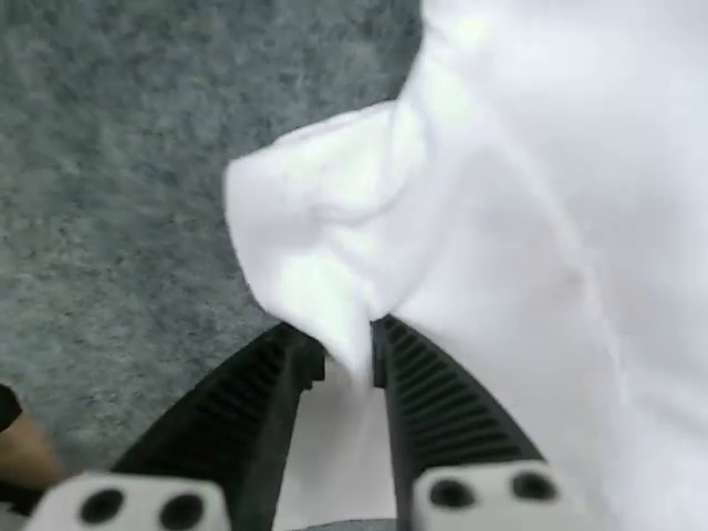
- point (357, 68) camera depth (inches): 3.7
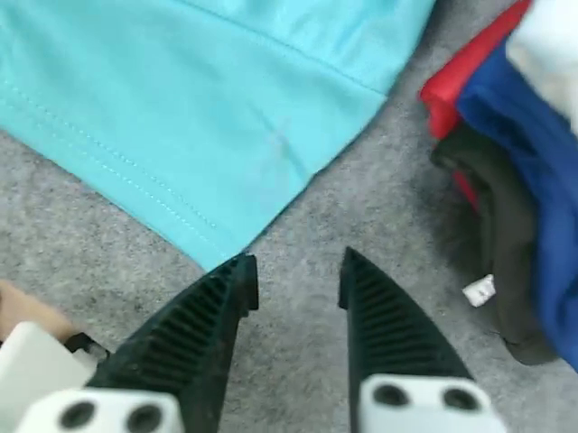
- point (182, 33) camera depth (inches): 6.0
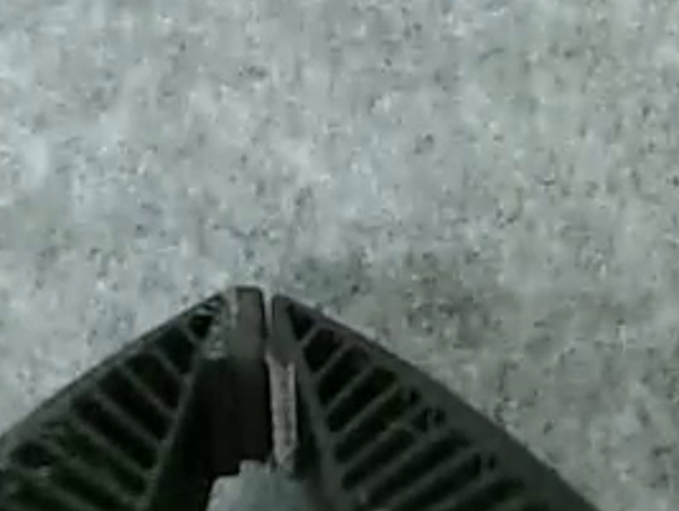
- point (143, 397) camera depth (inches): 4.4
